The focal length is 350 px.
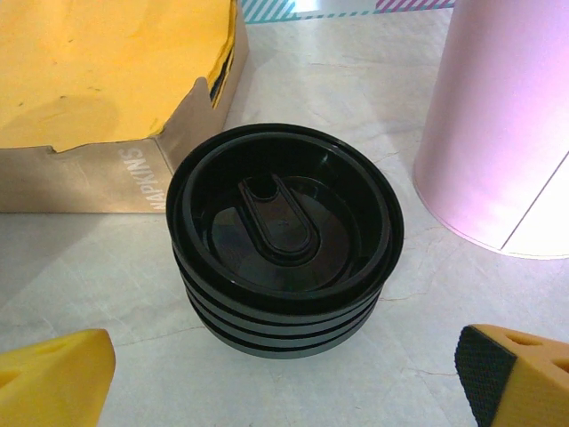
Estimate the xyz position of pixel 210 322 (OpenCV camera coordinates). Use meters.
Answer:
(-0.027, 0.042, 0.136)

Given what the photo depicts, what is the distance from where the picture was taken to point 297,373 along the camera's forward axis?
0.150 m

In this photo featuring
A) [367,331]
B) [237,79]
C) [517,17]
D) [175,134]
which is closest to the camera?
[517,17]

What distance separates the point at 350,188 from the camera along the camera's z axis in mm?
156

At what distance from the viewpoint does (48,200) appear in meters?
0.215

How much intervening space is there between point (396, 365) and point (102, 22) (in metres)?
0.335

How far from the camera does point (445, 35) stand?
12.51 inches

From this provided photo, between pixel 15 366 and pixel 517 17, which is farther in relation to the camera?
pixel 517 17

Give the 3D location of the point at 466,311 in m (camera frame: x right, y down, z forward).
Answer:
(0.085, 0.044, 0.158)

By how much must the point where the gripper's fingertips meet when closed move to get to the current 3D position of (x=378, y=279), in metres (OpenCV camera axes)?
(0.033, -0.012, 0.031)

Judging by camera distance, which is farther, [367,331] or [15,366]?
[367,331]

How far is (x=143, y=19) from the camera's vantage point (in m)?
0.290

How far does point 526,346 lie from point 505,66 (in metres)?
0.095

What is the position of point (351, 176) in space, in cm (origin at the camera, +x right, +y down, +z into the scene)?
(3.2, -1.7, 15.5)

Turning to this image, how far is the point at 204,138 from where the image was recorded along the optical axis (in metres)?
0.217

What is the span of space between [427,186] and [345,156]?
65 mm

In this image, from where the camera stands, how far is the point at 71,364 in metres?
0.076

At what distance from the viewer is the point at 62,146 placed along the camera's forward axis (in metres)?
0.214

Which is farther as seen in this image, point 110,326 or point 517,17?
point 110,326

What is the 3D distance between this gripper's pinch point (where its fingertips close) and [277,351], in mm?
40

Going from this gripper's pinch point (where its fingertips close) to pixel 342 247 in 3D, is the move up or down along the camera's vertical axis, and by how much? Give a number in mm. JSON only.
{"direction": "up", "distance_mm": 21}

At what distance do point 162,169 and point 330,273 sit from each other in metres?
0.106

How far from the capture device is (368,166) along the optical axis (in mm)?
153

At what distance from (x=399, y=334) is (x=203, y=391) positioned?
0.294 ft

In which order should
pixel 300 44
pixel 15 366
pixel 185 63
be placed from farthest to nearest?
pixel 300 44 → pixel 185 63 → pixel 15 366

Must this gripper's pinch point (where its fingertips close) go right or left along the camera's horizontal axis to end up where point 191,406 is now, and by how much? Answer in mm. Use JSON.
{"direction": "left", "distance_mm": 39}
